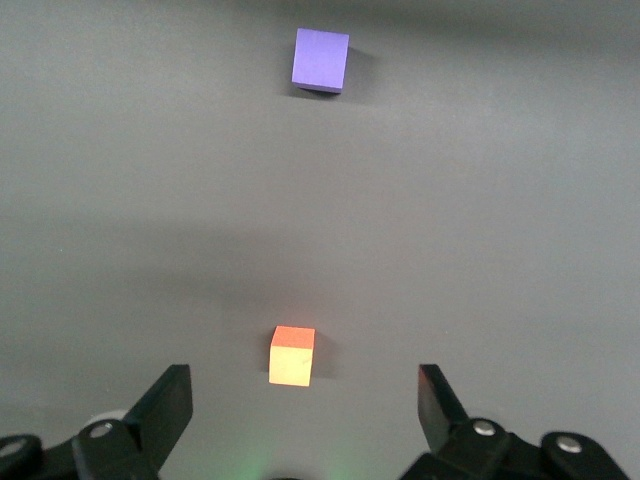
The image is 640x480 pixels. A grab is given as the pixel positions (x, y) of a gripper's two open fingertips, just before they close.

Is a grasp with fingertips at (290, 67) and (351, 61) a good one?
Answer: Yes

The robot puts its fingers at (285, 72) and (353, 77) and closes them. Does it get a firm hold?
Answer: Yes

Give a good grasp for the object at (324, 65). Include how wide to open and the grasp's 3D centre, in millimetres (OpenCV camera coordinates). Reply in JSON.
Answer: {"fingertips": [[289, 59], [353, 68]], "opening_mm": 81, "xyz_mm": [-2, -223, 485]}

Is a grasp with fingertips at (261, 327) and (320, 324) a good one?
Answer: No

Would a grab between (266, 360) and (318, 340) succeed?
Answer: Yes

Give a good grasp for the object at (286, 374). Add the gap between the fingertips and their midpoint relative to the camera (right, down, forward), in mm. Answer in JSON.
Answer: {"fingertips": [[266, 352], [318, 357]], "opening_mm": 80, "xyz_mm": [-46, 173, 590]}

